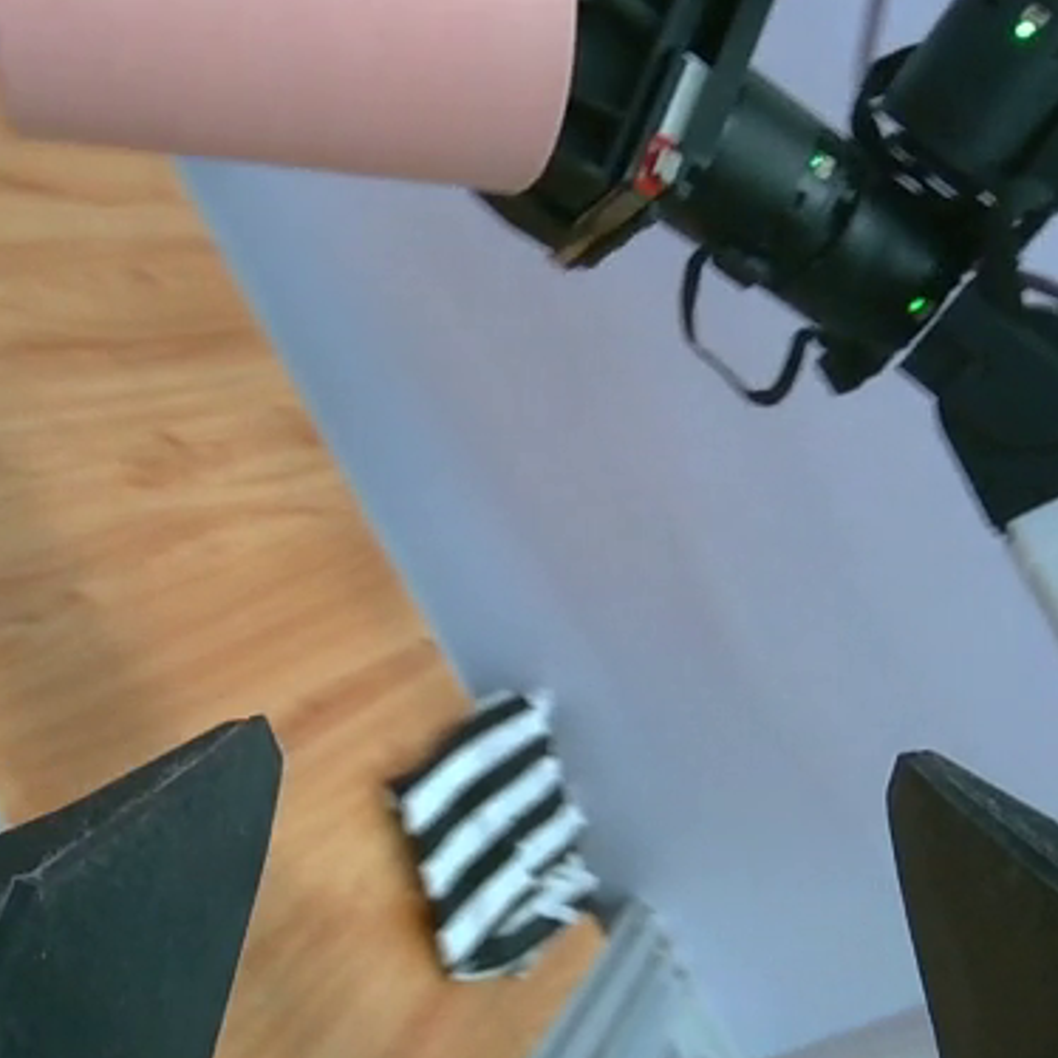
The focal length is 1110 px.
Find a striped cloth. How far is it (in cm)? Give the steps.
Position in the image: (487, 813)
Endpoints: (461, 725), (534, 961)
Apparent size = √((534 - 461)² + (961 - 725)²) = 247 px
True size ≈ 16.1 cm
Depth = focal length × true size / apparent size = 1110 × 16.1 / 247 = 72.4 cm
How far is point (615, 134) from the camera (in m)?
0.327
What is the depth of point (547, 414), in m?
0.797
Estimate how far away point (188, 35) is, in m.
0.249
